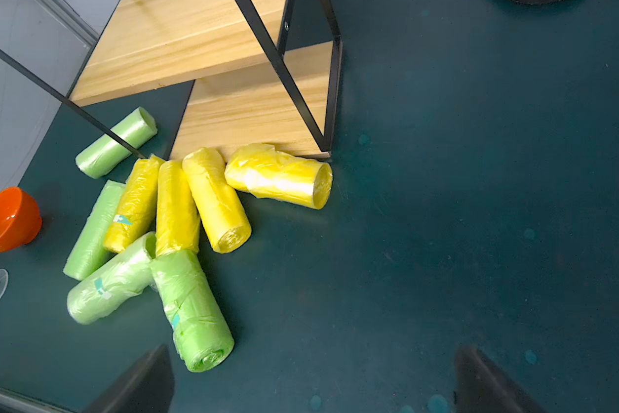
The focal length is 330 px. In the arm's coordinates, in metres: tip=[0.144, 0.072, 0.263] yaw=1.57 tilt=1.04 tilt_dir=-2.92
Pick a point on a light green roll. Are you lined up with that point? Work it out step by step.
Light green roll: pixel (202, 332)
Spot straight below the gripper: (408, 390)
Gap right in the picture ≈ -0.198 m
Gap up in the picture ≈ 0.048 m
Picture right, in the arm's axes = (cos(yaw), sin(yaw)) = (cos(1.57), sin(1.57)) = (0.001, 1.000)
Picture up, in the arm's axes = (-sin(yaw), cos(yaw)) = (-1.000, 0.001)
Move = gap right × picture right + gap up × picture up = -0.198 × (0.001, 1.000) + 0.048 × (-1.000, 0.001) = (-0.048, -0.198) m
New position = tip + move = (0.144, 0.072) + (-0.048, -0.198) = (0.096, -0.126) m
Distance to move = √((-0.048)² + (-0.198)²) = 0.204 m
Lined up (within 0.02 m)? 0.204 ≥ 0.02, so no
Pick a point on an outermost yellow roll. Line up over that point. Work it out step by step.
Outermost yellow roll: pixel (271, 173)
Spot straight below the gripper: (408, 390)
Gap right in the picture ≈ -0.125 m
Gap up in the picture ≈ 0.213 m
Picture right, in the arm's axes = (cos(yaw), sin(yaw)) = (cos(1.57), sin(1.57)) = (0.001, 1.000)
Picture up, in the arm's axes = (-sin(yaw), cos(yaw)) = (-1.000, 0.001)
Move = gap right × picture right + gap up × picture up = -0.125 × (0.001, 1.000) + 0.213 × (-1.000, 0.001) = (-0.213, -0.125) m
New position = tip + move = (0.144, 0.072) + (-0.213, -0.125) = (-0.069, -0.053) m
Distance to move = √((-0.213)² + (-0.125)²) = 0.247 m
Already lined up (within 0.02 m)? 0.247 ≥ 0.02, so no
